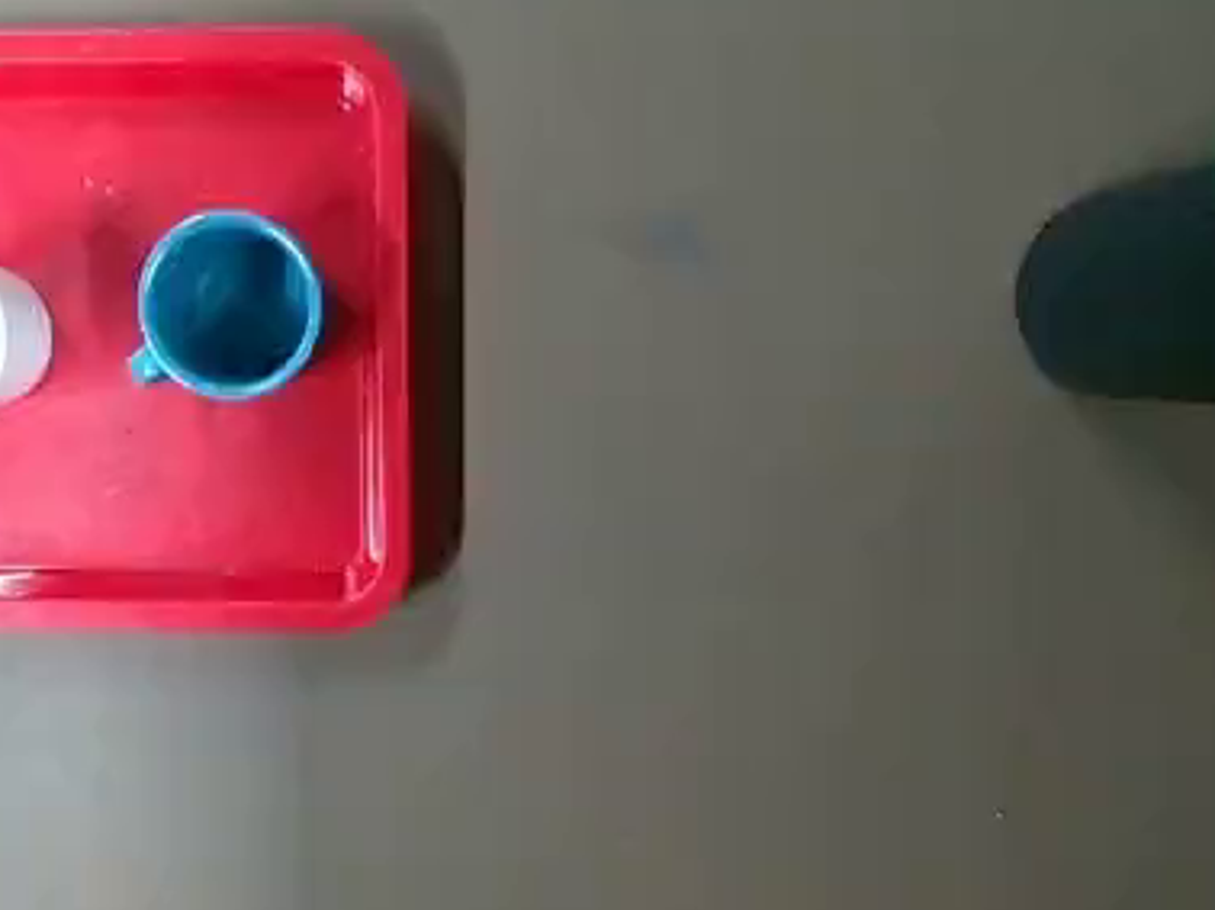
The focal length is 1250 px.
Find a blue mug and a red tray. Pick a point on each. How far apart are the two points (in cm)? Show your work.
Blue mug: pixel (229, 291), depth: about 56.5 cm
Red tray: pixel (101, 500), depth: about 59.5 cm
Gap across the image: about 11.6 cm
Depth gap = 59.5 - 56.5 = 3.0 cm
Straight-line distance = sqrt(gap across the image^2 + depth gap^2) = sqrt(11.6^2 + 3.0^2) = 12.0 cm
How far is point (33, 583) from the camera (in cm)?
59.2
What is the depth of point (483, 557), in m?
0.596
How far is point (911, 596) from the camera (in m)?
0.594
